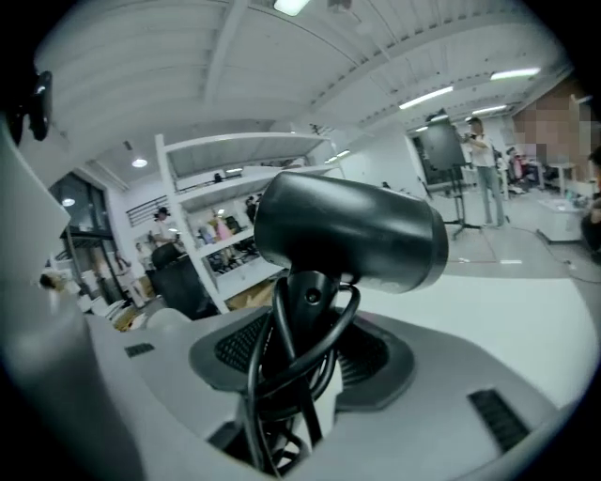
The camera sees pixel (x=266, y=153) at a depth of 161.1 centimetres.
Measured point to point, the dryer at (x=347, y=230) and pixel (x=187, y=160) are 157.1 centimetres apart.
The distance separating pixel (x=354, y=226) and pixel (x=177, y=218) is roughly 113.6 centimetres.
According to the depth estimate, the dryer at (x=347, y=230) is 8.5 centimetres from the camera.
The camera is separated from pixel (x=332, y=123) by 268.8 centimetres.
